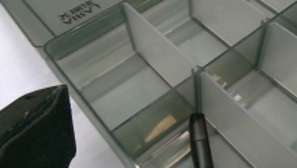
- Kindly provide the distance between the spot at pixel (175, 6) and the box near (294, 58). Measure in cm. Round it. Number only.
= 10
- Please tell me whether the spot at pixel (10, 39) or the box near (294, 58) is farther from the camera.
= spot at pixel (10, 39)
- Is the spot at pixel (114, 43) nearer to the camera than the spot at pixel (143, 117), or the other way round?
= spot at pixel (143, 117)
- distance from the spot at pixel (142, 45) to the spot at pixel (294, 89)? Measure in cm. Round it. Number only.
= 9
